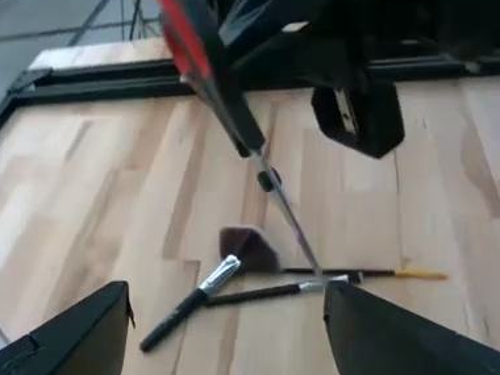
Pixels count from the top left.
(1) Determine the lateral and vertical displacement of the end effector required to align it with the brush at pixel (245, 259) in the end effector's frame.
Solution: right: 4.0 centimeters / down: 11.0 centimeters
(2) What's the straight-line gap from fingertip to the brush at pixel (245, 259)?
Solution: 28.4 centimeters
